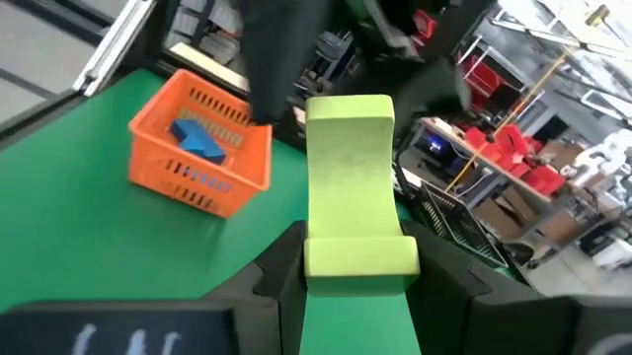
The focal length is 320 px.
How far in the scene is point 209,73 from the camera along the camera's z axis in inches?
18.61

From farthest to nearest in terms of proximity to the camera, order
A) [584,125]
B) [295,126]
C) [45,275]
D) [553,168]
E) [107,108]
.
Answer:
[584,125], [553,168], [295,126], [107,108], [45,275]

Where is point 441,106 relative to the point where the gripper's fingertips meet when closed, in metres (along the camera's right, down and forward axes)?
(0.061, -0.060, 0.073)

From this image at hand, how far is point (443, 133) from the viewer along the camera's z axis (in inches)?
88.57

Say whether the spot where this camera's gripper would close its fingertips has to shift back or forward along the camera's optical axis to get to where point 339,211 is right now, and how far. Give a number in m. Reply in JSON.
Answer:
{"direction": "back", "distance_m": 0.024}

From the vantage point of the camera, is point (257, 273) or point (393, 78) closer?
point (257, 273)

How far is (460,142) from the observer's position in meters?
2.285

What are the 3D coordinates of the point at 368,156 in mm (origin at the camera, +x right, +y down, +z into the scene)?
(15, -7, 92)

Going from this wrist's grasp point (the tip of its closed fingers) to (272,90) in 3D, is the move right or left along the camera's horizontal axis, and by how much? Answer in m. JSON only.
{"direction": "left", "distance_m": 0.023}

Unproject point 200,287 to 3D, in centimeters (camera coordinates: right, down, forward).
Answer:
(-8.1, 7.5, 22.3)

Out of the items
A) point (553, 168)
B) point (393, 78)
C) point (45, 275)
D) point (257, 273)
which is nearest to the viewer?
point (257, 273)

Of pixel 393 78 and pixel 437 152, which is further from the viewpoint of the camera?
pixel 437 152

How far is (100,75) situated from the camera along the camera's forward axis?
12.64 inches

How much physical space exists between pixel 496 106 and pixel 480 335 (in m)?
4.286

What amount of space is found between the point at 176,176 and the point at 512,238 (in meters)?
3.493

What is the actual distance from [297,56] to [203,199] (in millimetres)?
205

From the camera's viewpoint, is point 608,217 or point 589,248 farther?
point 589,248

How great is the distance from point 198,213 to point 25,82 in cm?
19.0

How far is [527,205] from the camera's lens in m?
3.063

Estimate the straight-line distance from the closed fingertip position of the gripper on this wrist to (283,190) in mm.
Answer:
268

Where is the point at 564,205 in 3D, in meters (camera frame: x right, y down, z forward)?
(2.163, 0.230, 2.772)

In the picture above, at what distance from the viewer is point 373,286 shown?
8.1cm

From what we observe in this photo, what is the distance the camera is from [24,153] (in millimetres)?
221

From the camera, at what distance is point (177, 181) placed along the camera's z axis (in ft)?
0.836

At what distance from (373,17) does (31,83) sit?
0.306 meters

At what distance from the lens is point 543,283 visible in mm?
2999
